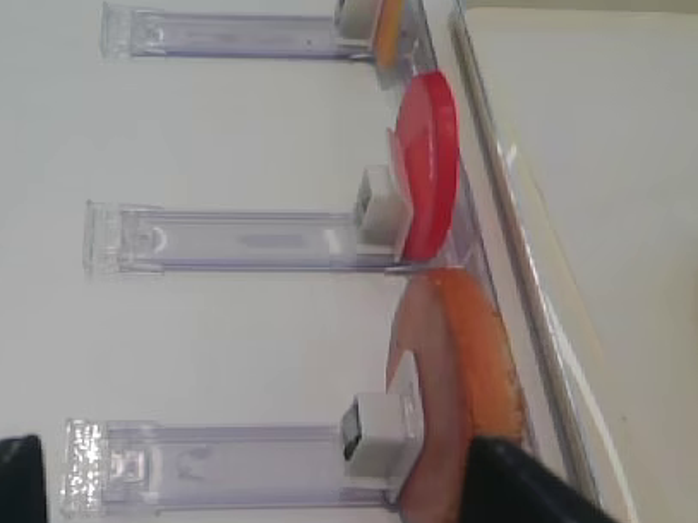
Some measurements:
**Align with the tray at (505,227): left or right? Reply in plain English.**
To grasp the tray at (505,227), the jaws have to slide right.

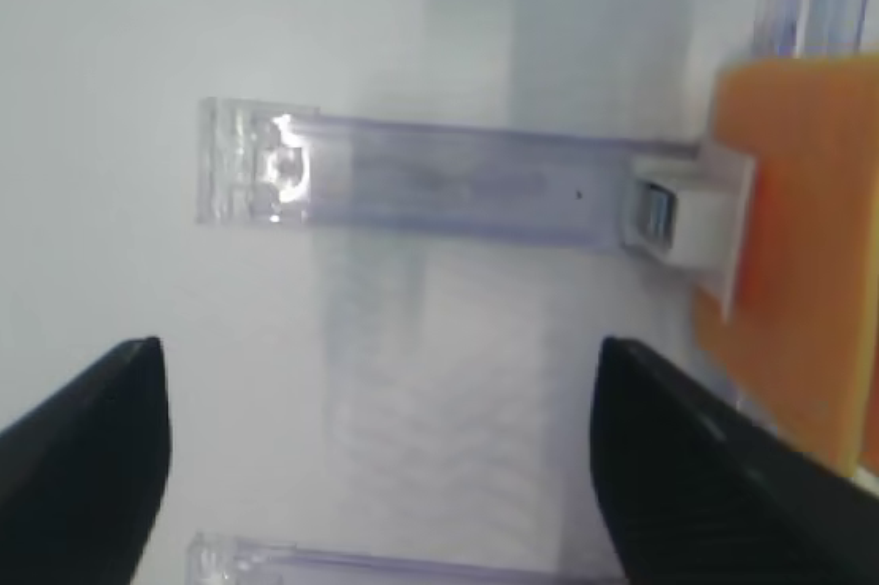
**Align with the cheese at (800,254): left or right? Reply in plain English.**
To grasp the cheese at (800,254), the jaws have to slide right.

